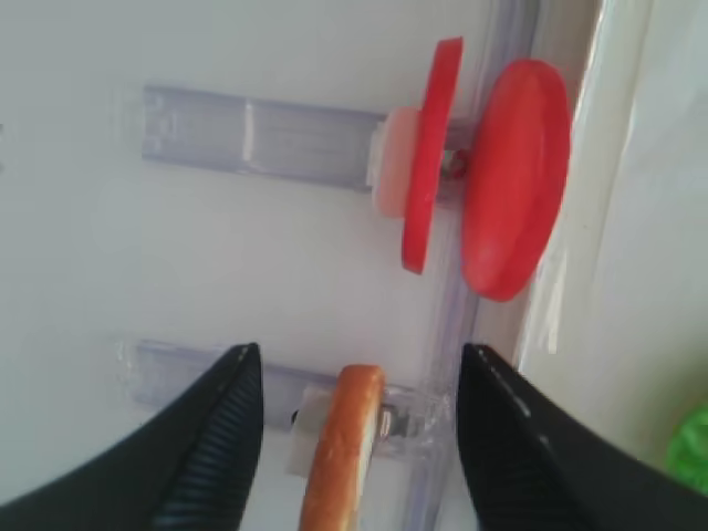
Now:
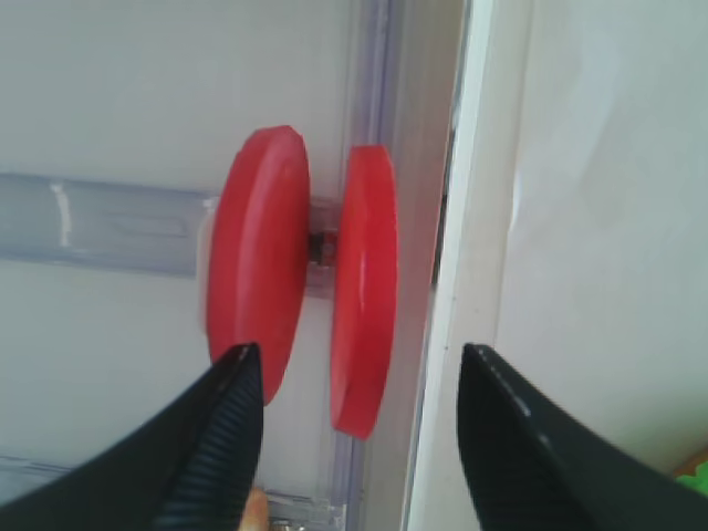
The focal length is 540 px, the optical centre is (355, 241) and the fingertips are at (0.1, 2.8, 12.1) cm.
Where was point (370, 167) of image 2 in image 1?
[542, 82]
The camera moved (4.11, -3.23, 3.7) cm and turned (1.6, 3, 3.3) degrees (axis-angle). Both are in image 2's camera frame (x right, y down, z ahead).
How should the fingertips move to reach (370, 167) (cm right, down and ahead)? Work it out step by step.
Same point in image 1: (542, 82)
Lens distortion: small
With the camera's turn undone = (542, 82) rotated by (-1.6, -3, -3.3) degrees = (501, 91)
Shift in x = 501 - 370 = 131 px
Pixels from centre = 501 - 355 = 146 px
Depth = (focal length × move right - pixels from centre × move ahead) / shift = (540 × 4.11 - 146 × 3.7) / 131 = (2219.4 - 540.2) / 131 = 1679.2 / 131 = 12.8 cm
Right of the camera = (x - centre x) × depth / focal length = (370 - 355) × 12.8 / 540 = 0.4 cm
Down from the camera = (y - centre y) × depth / focal length = (167 - 241) × 12.8 / 540 = -1.8 cm
Offset = (right, down, depth) - fingertips = (0.4, -1.8, 12.8) - (0.1, 2.8, 12.1) = (0.3, -4.6, 0.7) cm
Between the fingers? no
